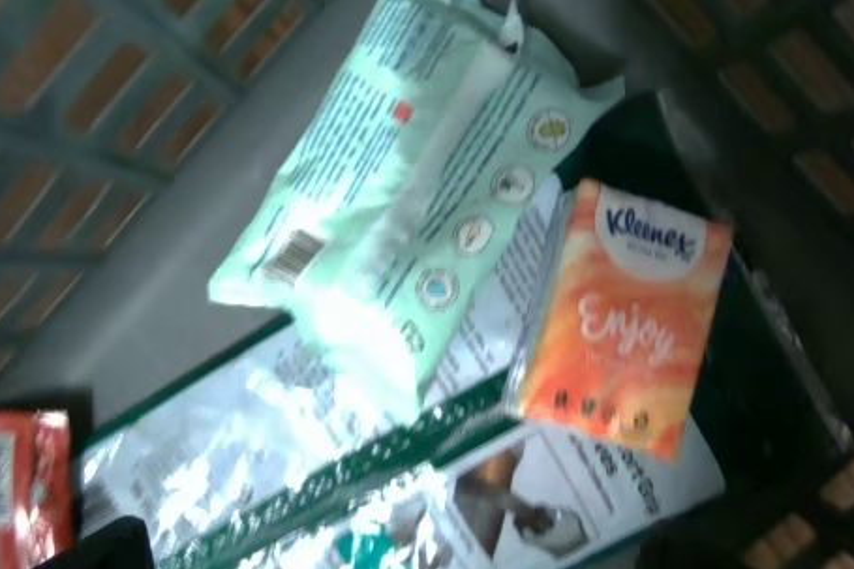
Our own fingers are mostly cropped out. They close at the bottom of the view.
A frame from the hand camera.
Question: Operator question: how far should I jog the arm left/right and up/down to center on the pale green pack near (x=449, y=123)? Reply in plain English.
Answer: Adjust 1.9 cm right and 4.9 cm up.

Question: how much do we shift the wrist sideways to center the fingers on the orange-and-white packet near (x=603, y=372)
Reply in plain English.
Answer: Something like 6.2 cm right.

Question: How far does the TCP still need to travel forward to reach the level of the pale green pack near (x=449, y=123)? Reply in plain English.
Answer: 12.1 cm.

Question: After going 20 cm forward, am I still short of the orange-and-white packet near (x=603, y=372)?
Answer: No.

